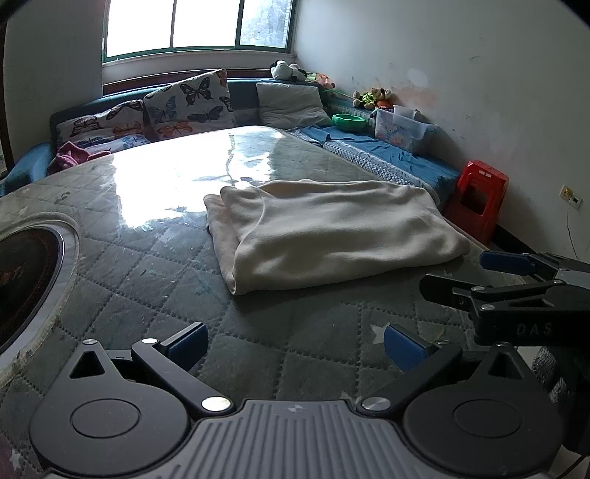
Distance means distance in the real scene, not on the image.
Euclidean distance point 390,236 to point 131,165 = 461 millimetres
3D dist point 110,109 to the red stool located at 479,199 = 2451 millimetres
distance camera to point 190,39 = 1903 millimetres
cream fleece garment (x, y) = 332,232
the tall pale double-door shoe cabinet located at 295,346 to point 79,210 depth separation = Not in frame
